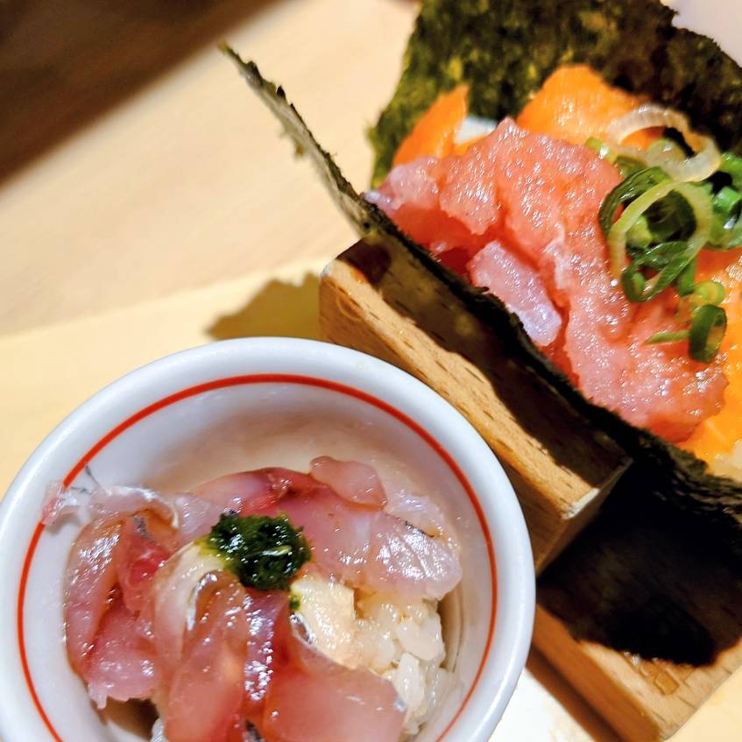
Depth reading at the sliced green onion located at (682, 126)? I'd estimate 19.6cm.
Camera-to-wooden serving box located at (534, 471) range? Approximately 16.7cm.
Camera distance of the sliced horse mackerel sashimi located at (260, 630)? Around 15.4cm.
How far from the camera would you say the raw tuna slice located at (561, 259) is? Estimated at 17.4cm.
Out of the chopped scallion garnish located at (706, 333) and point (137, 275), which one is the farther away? That would be point (137, 275).
